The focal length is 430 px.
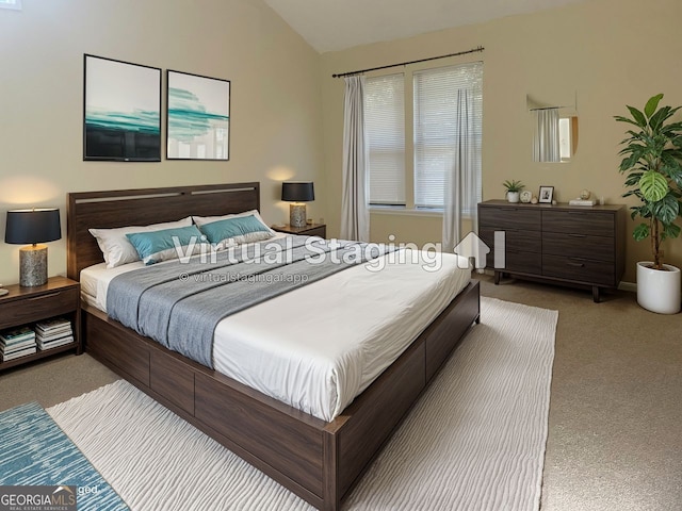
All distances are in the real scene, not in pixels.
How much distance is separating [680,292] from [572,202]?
46.8 inches

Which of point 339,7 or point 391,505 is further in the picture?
point 339,7

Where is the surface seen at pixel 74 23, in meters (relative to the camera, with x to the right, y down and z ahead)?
(-2.02, -1.76, 3.25)

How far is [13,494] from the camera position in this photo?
1.79 meters

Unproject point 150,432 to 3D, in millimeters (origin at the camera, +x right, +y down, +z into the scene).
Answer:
(-981, 915, 2209)

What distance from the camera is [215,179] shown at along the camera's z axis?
443 centimetres

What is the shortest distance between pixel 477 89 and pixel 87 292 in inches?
168

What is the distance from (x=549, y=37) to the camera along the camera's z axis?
14.1ft

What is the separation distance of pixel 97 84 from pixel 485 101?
3761 millimetres

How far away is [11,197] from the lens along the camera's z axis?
3.02 metres

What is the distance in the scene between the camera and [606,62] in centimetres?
405

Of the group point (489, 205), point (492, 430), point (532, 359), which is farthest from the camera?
point (489, 205)

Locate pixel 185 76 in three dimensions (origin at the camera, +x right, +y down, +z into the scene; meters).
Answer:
(-1.46, -1.69, 4.03)

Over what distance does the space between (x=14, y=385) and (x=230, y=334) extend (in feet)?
5.68

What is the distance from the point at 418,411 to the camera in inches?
92.3

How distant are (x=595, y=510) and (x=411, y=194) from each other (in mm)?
4099

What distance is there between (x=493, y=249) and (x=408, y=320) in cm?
267

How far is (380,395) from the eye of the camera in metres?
1.95

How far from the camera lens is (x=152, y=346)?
241cm

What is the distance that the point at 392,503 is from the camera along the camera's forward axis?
68.2 inches

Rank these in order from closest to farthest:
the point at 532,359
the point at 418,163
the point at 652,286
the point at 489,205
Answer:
the point at 532,359 < the point at 652,286 < the point at 489,205 < the point at 418,163

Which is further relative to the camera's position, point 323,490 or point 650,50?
point 650,50

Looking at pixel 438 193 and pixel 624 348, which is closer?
pixel 624 348
